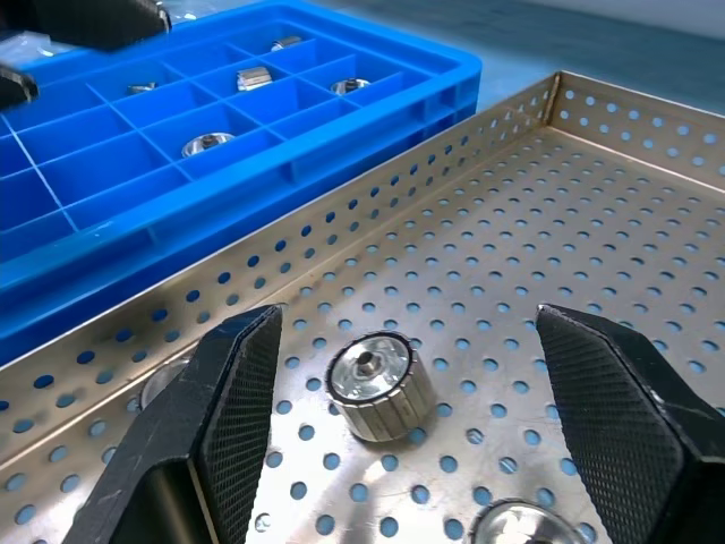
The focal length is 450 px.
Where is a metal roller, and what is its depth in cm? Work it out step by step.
Pixel: (376, 379)
Edges: (353, 342), (408, 430)
Size in the image = sqrt((408 - 353)**2 + (430 - 342)**2) = 104 px
Real size ~ 3.8 cm
Depth = focal length * real size / size in the image = 450 * 3.8 / 104 = 16.4 cm
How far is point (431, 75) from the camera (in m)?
0.303
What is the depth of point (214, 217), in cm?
20.3
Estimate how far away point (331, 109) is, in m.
0.295
